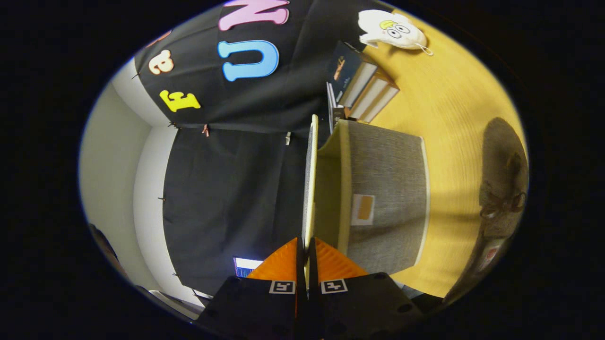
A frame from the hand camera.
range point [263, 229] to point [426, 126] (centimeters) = 111.1
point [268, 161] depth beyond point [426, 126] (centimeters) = 94.1
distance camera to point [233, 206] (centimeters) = 105.2
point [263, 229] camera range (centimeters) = 102.0
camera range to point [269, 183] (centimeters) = 111.4
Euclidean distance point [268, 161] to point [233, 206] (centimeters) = 47.4
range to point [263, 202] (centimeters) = 107.5
